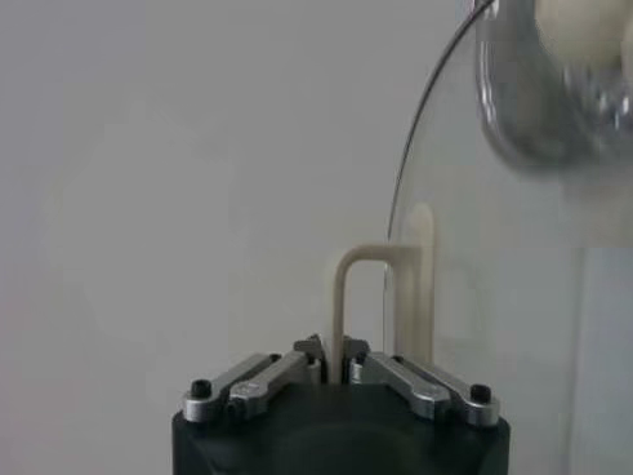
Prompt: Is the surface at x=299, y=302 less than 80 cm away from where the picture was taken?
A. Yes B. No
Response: A.

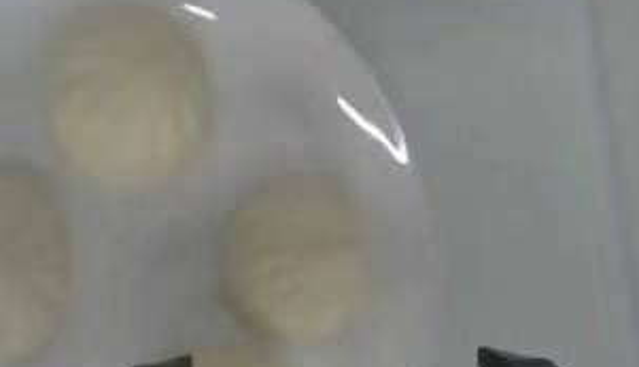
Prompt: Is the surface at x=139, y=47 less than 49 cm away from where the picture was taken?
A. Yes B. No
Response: A.

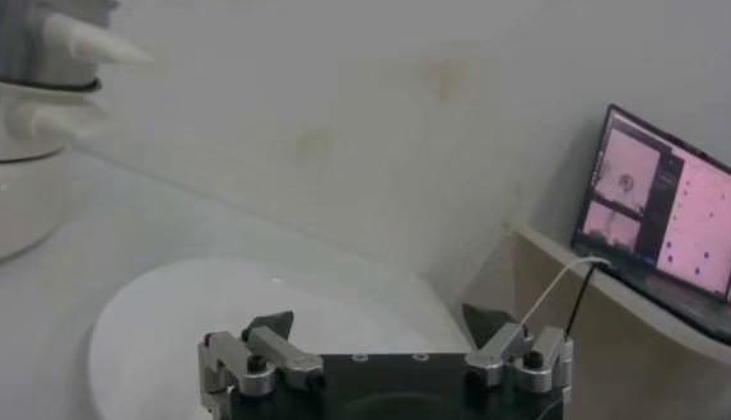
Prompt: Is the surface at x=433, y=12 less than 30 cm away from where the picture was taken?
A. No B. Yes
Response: A.

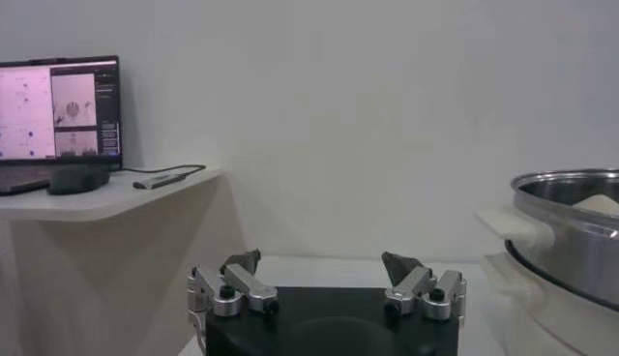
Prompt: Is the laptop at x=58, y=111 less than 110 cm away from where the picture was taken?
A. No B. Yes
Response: B.

